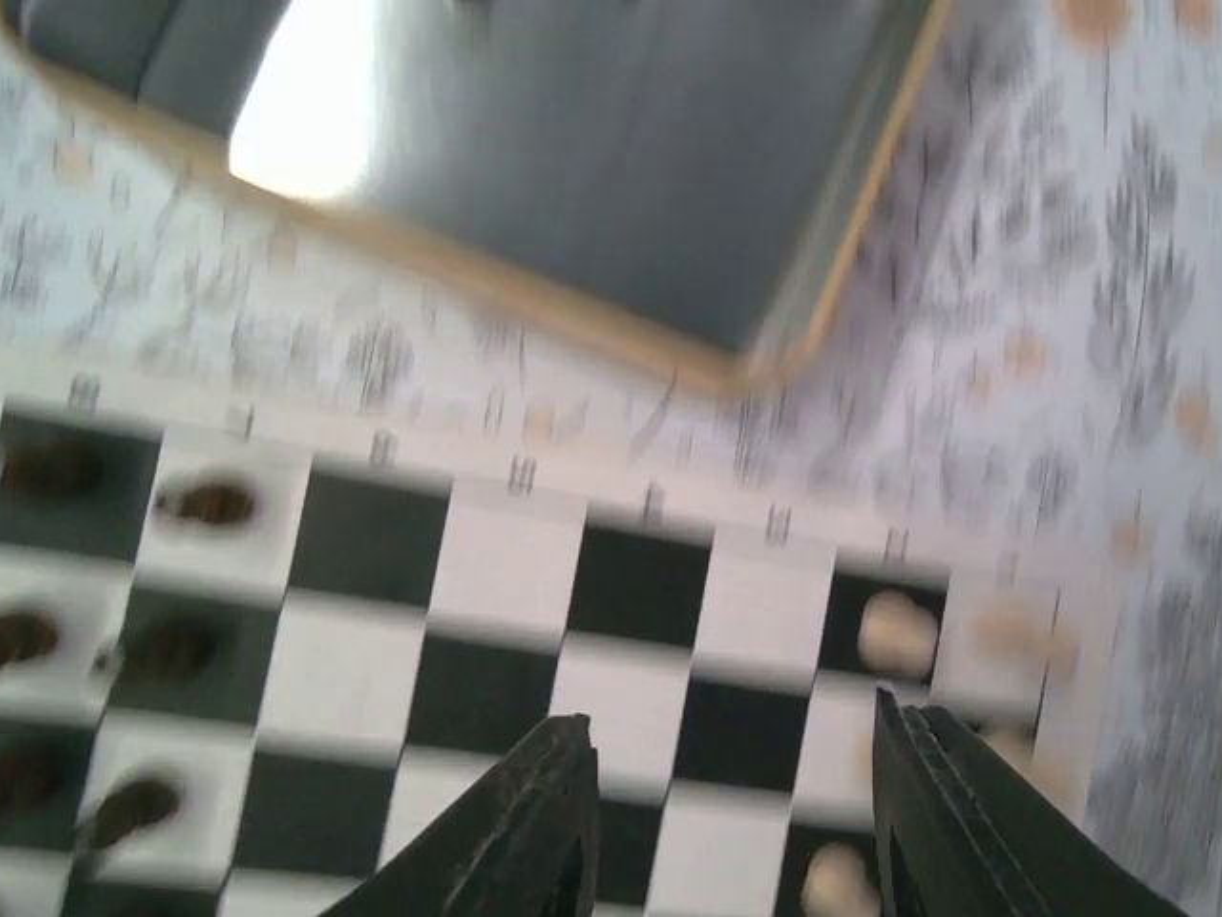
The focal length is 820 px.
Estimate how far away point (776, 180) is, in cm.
24.2
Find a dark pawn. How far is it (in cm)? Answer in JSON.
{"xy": [140, 803], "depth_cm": 20.6}
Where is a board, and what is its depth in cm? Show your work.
Location: (472, 581)
Opposite edges: (62, 632), (1114, 632)
Size in the image = 1114 - 62 = 1052 px
Physical size ≈ 29.7 cm
Depth = focal length · physical size / size in the image = 820 · 29.7 / 1052 = 23.2 cm
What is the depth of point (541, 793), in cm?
7.2
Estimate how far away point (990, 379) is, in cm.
25.4
